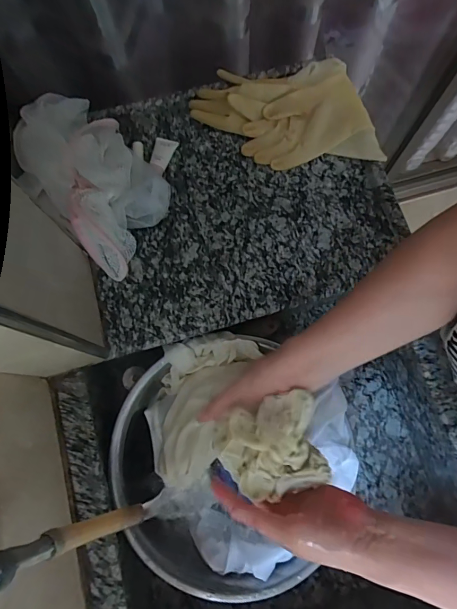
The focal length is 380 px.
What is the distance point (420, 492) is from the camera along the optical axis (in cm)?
65.1

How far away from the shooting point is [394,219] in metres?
0.576

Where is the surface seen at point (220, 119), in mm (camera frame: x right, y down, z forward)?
(-14, -298, 611)

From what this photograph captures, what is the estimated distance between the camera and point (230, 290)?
0.568 m

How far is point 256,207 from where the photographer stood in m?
0.596

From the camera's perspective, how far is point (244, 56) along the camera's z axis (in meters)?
0.727

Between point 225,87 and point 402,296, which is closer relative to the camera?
point 402,296

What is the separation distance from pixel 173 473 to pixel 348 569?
28.8 centimetres

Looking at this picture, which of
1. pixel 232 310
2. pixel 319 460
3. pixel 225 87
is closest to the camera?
pixel 319 460

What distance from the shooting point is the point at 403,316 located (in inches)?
14.18

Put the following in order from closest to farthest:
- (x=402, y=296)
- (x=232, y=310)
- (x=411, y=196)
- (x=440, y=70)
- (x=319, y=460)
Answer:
1. (x=402, y=296)
2. (x=319, y=460)
3. (x=232, y=310)
4. (x=440, y=70)
5. (x=411, y=196)

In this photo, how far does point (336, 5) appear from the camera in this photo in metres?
1.372

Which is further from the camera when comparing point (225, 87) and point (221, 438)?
point (225, 87)

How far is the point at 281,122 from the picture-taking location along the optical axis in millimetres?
608

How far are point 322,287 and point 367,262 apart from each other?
79 millimetres

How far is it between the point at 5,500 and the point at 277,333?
1.575 ft

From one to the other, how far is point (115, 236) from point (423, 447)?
59.2 cm

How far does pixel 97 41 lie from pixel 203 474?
27.84 inches

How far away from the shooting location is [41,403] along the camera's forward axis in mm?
504

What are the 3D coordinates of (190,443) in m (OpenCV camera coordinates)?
(-0.056, 0.205, 0.571)

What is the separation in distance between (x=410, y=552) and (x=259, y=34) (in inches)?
31.51

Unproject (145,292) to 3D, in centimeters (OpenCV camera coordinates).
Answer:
(-12.3, -1.8, 56.9)

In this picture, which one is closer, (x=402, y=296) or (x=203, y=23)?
(x=402, y=296)
